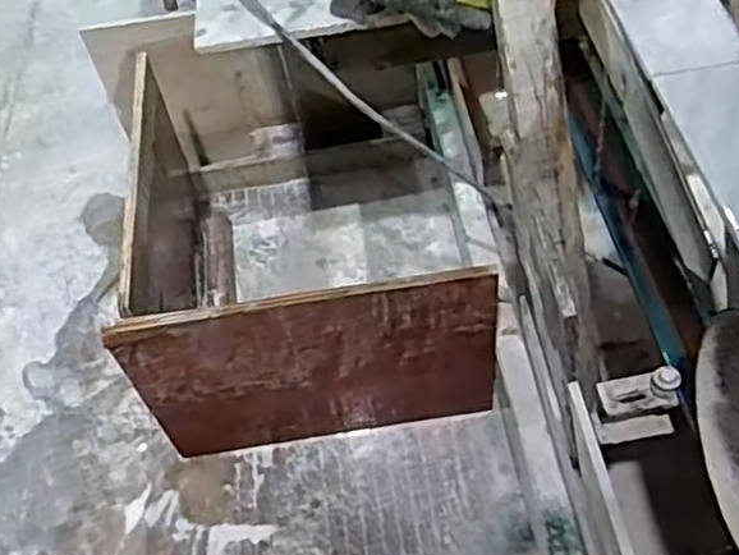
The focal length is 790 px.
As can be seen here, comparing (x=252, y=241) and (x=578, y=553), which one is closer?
(x=578, y=553)

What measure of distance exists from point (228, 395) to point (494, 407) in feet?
1.54

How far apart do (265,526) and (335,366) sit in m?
0.32

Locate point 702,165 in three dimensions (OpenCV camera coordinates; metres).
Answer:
(0.287, -0.097, 0.675)

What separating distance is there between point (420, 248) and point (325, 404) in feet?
1.61

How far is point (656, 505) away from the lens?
1.28 meters

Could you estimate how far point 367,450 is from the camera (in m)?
1.40

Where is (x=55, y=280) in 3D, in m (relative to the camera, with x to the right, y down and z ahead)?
(-0.670, 0.007, 1.704)

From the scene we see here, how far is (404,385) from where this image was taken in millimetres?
1324

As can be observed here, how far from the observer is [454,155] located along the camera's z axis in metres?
1.58

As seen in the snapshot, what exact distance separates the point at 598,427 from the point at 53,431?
3.355ft

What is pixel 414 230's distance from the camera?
1.71 m

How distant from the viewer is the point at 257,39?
0.98 meters

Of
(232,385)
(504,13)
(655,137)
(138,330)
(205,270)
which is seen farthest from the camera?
(205,270)

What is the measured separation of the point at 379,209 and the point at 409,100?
268 millimetres

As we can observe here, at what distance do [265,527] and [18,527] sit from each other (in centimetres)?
43.3

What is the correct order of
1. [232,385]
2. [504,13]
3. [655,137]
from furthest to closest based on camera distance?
[232,385] → [504,13] → [655,137]

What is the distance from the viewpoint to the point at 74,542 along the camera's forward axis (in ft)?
4.41

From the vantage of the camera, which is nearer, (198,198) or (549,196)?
(549,196)

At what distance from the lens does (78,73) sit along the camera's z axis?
83.30 inches

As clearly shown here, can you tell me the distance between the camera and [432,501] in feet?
4.34

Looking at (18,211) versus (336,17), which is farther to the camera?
(18,211)

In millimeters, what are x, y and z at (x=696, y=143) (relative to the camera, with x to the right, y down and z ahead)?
(288, -118, 689)
